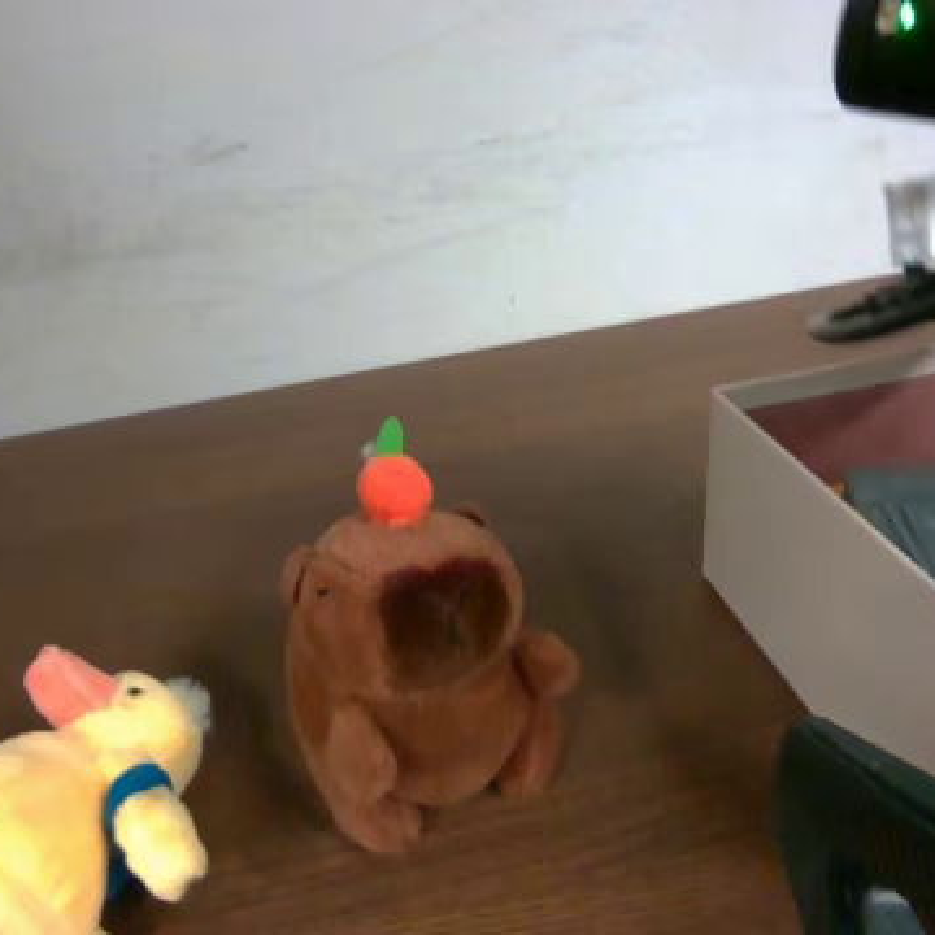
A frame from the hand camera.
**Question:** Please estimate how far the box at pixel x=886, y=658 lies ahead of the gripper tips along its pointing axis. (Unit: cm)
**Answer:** 13.3

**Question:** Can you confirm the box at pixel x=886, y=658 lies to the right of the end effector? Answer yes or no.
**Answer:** yes

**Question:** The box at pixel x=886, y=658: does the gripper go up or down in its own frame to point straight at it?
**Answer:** down

